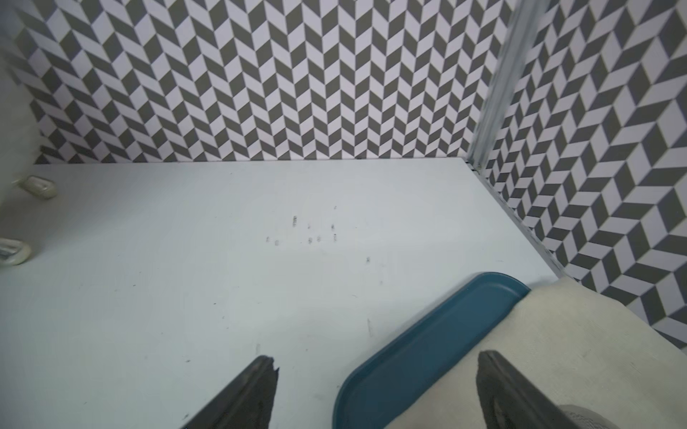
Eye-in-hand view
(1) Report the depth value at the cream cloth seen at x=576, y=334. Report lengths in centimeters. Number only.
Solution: 18.8
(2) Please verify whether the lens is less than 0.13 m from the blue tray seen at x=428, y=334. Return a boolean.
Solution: false
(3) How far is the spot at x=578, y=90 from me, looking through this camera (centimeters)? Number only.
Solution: 31.8
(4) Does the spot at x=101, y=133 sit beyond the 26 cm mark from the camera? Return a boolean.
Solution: true
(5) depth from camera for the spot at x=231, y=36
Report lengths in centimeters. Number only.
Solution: 35.7
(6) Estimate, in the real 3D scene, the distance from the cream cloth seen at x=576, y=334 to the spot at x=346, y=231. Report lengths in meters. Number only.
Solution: 0.229
